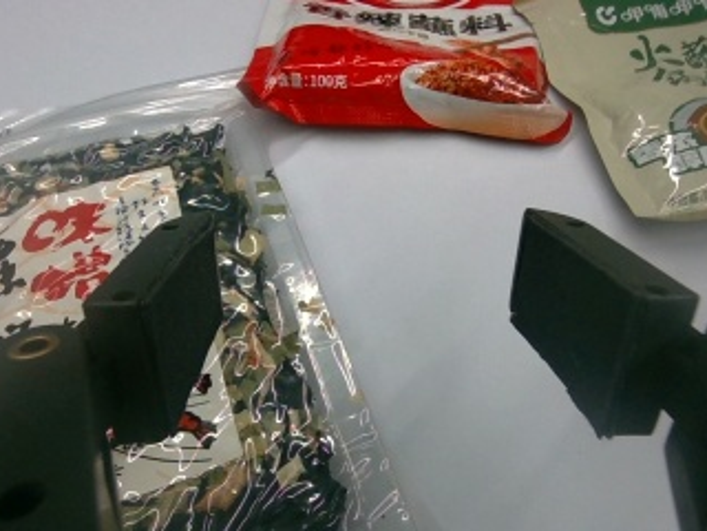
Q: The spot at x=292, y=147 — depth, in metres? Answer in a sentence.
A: Along the camera's viewing axis, the spot at x=292, y=147 is 0.215 metres out.
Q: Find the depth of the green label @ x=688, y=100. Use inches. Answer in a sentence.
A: Looking through the camera, the green label @ x=688, y=100 is about 8.1 inches away.
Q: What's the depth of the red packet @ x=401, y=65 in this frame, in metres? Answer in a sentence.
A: The red packet @ x=401, y=65 sits 0.205 metres from the camera.
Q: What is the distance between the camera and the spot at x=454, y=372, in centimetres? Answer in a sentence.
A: From where the picture was taken, the spot at x=454, y=372 is about 15.4 centimetres away.
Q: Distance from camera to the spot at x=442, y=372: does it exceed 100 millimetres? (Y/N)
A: Y
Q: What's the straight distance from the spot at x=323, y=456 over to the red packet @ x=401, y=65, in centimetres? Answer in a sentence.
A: The segment joining the spot at x=323, y=456 and the red packet @ x=401, y=65 has a length of 15.9 centimetres.
